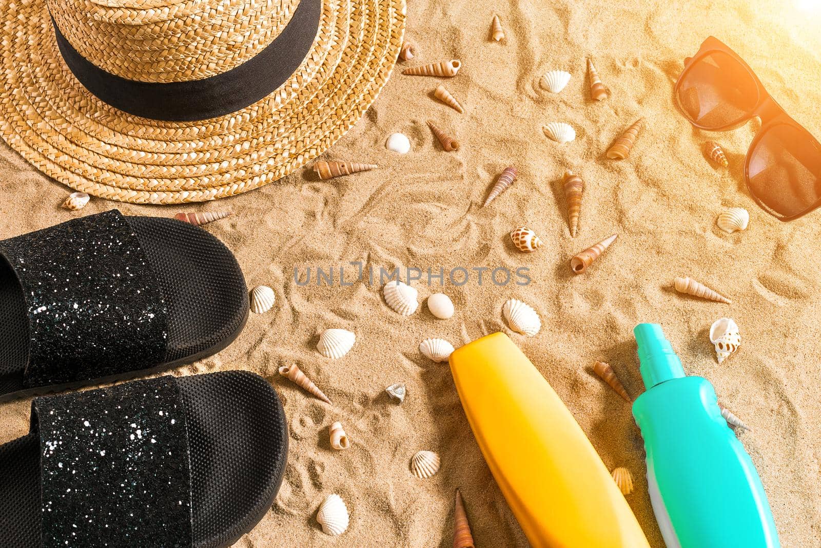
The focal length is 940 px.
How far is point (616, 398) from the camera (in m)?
0.578
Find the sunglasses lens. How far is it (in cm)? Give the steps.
Location: (717, 91)
Edges: (678, 88), (758, 95)
Apparent size = √((758 - 678)² + (95 - 88)²) = 80 px
Real size ≈ 5.5 cm
Depth = focal length · real size / apparent size = 940 · 5.5 / 80 = 64.6 cm
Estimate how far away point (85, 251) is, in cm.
56.6
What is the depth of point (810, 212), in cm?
62.7
